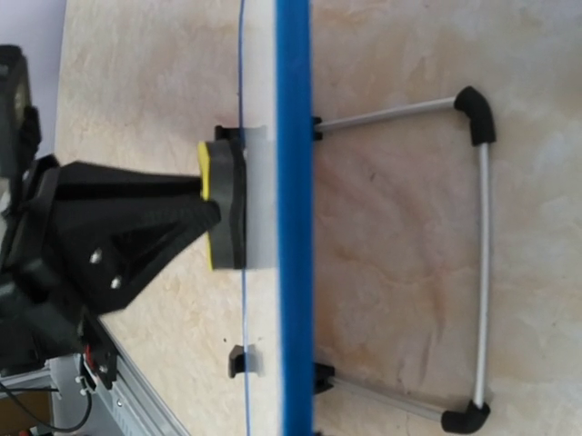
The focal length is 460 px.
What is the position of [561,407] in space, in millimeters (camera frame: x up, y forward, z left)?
(-81, 173, -117)

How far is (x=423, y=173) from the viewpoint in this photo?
0.214 meters

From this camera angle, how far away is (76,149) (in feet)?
1.877

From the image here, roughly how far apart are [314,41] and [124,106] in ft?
0.876

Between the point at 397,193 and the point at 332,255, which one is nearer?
the point at 397,193

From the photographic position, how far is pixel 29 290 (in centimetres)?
18.9

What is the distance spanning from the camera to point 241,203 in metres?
0.225

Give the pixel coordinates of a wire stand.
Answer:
(482, 263)

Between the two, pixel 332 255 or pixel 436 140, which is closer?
pixel 436 140

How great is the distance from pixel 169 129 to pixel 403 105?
0.751 ft

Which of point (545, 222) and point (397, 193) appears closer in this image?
point (545, 222)

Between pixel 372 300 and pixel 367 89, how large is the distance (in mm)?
111

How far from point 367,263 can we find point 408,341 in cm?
4.6

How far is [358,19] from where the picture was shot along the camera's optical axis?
23.0 cm

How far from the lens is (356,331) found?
254mm

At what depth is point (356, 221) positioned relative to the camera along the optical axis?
0.809 feet

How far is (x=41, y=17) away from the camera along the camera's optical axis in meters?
0.590

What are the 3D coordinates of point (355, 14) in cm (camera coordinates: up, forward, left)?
(10.8, 23.2, -3.6)
